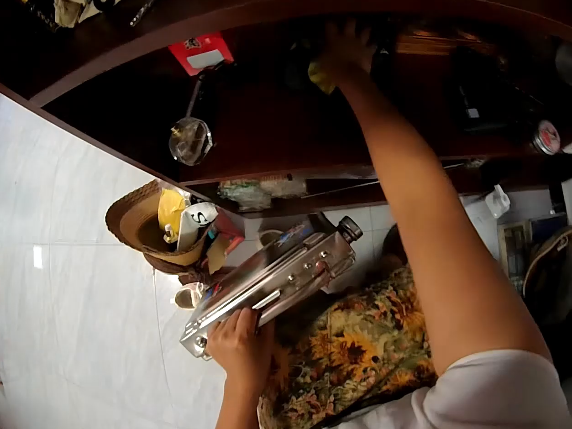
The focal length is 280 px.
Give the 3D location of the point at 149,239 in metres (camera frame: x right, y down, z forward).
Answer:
(-0.358, 0.068, 0.673)

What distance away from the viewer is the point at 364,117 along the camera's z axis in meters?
0.351

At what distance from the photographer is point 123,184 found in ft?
3.430

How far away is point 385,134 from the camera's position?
0.315m

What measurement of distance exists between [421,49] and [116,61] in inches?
19.45

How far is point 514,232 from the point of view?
0.714 m

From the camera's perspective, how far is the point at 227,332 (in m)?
0.330

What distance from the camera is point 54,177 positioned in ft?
3.706

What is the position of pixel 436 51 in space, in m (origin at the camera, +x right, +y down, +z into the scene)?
(0.283, -0.307, 0.408)

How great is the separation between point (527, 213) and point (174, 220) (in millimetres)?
1134

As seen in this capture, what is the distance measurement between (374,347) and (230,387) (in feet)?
0.712

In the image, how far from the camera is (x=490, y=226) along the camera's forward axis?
74.0 centimetres

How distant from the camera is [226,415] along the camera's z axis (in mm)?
322

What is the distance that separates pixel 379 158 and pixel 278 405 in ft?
1.308

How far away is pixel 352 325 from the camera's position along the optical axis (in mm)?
386

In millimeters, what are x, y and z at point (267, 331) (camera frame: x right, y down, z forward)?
(-27, 157, 353)

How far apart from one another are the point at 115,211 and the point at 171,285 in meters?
0.427
